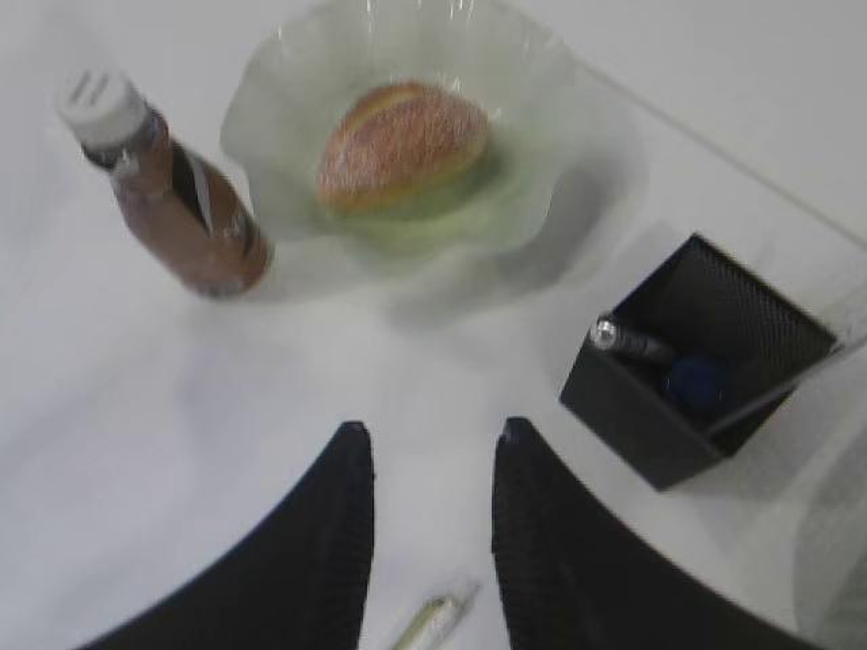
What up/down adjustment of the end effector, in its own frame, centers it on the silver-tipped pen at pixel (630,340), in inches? The gripper should go 2.3 inches down.
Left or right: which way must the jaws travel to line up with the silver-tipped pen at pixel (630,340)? Right, judging by the image.
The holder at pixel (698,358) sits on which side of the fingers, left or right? Right for the holder at pixel (698,358).
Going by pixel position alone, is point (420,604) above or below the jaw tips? Point (420,604) appears below the jaw tips in the photo.
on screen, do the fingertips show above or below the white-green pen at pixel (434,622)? The fingertips appear above the white-green pen at pixel (434,622) in the image.
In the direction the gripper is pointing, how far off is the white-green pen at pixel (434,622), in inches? Looks like 5.1 inches.
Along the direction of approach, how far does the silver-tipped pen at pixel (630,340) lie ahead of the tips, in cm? 14.3 centimetres ahead.
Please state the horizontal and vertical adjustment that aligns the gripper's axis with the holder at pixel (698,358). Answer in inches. The gripper should go 5.7 inches right and 4.0 inches down.
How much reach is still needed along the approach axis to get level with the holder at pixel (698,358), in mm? That'd be 203 millimetres.
